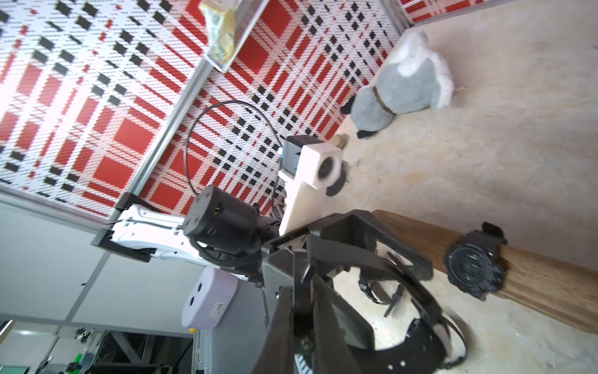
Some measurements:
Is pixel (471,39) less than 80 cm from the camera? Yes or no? Yes
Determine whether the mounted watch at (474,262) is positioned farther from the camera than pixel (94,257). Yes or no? No
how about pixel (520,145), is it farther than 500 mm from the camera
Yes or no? No
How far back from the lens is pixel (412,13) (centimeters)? Approximately 66.7 cm
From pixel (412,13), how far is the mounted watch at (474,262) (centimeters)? Approximately 75.3 cm
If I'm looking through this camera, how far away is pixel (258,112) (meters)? Approximately 0.627 m
